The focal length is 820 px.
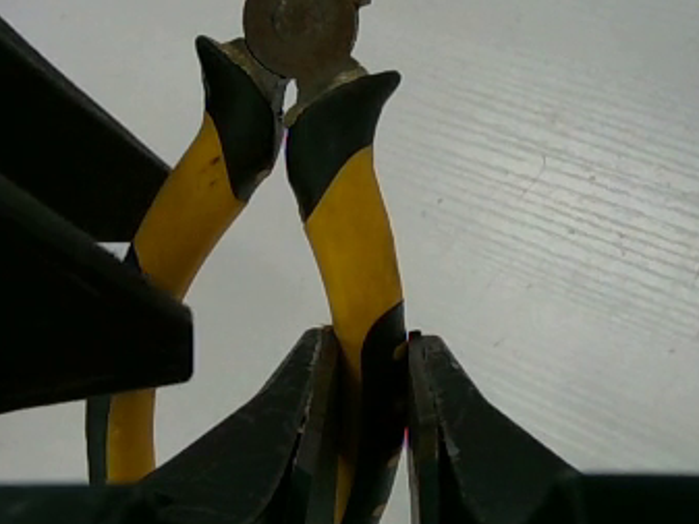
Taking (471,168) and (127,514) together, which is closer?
(127,514)

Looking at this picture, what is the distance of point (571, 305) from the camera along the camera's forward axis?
0.27m

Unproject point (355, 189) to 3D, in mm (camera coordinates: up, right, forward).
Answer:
(12, 1, 131)

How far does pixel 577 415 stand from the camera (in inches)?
10.26

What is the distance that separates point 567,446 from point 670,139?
0.11 meters

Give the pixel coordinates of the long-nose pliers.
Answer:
(320,117)

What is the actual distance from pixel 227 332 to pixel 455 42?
0.496ft

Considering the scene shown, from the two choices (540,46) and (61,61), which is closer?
(540,46)

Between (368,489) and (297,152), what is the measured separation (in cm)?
5.7

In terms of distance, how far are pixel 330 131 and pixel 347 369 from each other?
0.127 ft

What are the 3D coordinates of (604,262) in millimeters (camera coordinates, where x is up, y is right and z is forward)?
(0, 86, 272)

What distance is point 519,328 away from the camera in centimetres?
27.9

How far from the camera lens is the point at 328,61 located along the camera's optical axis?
128 mm

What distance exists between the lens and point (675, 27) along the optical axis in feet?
0.94

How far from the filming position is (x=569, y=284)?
0.28m

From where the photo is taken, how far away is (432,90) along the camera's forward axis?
32.8 centimetres

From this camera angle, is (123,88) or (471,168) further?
(123,88)

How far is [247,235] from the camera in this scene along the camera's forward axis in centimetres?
35.1
